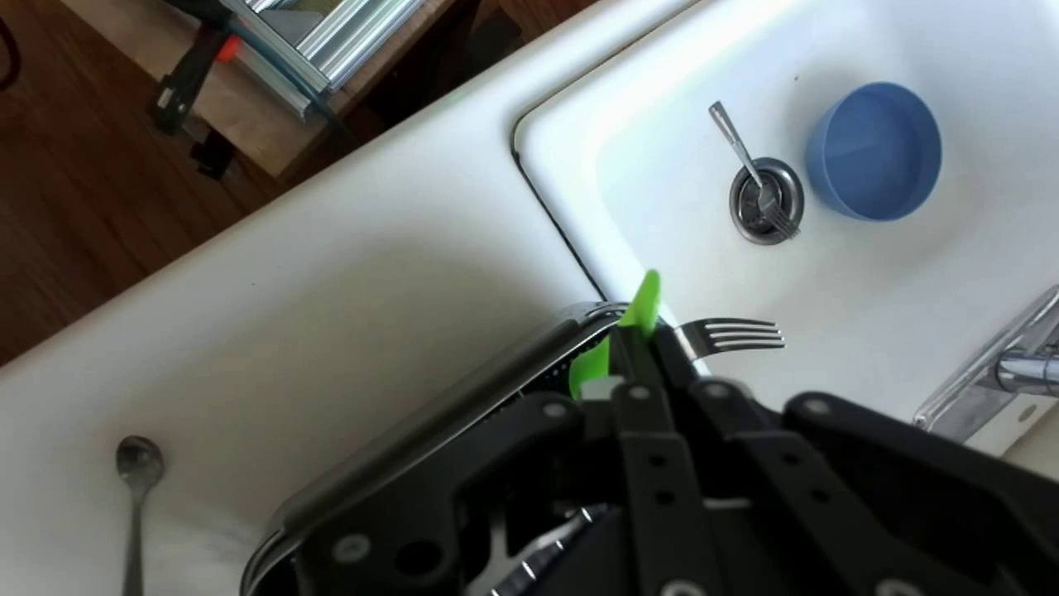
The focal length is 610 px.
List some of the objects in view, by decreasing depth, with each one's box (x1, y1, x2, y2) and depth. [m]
1. blue plastic cup: [806, 82, 942, 222], 0.812 m
2. metal sink drain: [730, 157, 804, 245], 0.780 m
3. white sink: [515, 0, 1059, 421], 0.720 m
4. chrome faucet: [913, 286, 1059, 442], 0.603 m
5. black clamp: [149, 0, 232, 135], 0.448 m
6. metal spoon: [116, 435, 165, 596], 0.429 m

